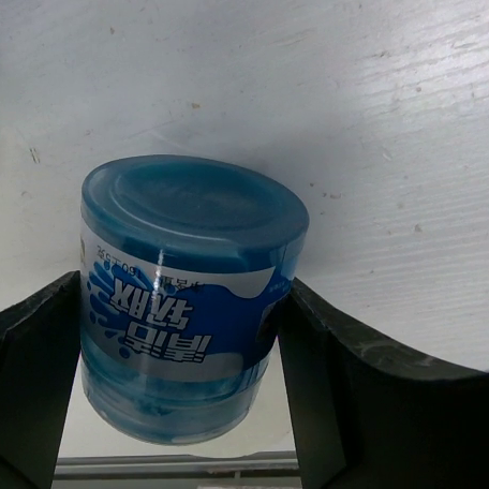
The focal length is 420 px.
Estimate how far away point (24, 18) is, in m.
0.14
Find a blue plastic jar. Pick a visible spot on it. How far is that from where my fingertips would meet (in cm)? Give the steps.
Where the fingertips would meet: at (181, 283), depth ~ 14.9 cm
Blue plastic jar: at (191, 241), depth ~ 10.0 cm
Forward = object depth - fingertip depth = 10.0 - 14.9 = -4.9 cm
Right of the fingertips ~ 0.4 cm
Down from the fingertips ~ -1.5 cm
Distance = sqrt(forward**2 + right**2 + down**2) = sqrt((-4.9)**2 + 0.4**2 + (-1.5)**2) = 5.1 cm
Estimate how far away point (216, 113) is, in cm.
14.0
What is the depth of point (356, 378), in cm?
6.8
